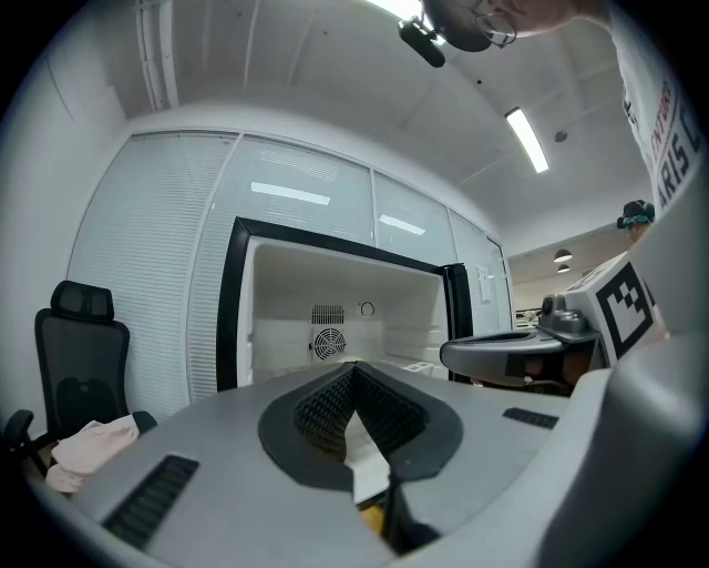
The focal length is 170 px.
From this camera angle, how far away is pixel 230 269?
5.89 inches

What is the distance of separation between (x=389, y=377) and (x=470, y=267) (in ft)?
7.121

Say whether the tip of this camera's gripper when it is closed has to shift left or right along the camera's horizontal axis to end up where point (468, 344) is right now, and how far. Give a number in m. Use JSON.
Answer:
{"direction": "right", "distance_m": 0.087}

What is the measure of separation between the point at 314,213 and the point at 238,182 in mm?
517

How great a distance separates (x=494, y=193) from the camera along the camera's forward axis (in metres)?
2.269

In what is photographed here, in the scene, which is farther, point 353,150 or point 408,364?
point 353,150

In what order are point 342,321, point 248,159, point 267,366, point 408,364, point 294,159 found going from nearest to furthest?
point 267,366
point 408,364
point 342,321
point 248,159
point 294,159

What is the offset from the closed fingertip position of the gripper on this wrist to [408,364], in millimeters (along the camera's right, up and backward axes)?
(119, -139, -246)

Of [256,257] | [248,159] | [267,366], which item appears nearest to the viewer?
[256,257]

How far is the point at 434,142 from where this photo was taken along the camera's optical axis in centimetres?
175.2

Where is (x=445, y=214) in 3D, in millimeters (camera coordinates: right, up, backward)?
(1085, 793, -1743)

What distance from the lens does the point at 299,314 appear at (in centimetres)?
37.6

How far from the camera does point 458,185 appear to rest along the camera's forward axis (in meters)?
2.182

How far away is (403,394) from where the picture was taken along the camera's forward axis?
0.067 meters

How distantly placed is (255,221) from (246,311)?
3.99 inches

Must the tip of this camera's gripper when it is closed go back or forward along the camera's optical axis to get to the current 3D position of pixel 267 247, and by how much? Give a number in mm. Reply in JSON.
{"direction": "forward", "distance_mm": 68}

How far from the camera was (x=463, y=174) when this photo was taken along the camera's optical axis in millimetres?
2171

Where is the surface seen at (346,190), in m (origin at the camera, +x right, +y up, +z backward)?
(-0.055, 0.683, -1.151)

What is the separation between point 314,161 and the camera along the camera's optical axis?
3.573 feet

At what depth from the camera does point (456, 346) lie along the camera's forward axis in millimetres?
124

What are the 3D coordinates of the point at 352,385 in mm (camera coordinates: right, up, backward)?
(-1, -67, -98)

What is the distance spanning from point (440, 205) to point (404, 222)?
790 millimetres

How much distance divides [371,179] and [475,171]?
2110mm

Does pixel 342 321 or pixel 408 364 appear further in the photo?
pixel 342 321

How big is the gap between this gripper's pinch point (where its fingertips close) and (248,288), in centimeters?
13.8

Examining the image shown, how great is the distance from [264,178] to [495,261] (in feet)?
10.989

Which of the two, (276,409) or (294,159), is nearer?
(276,409)
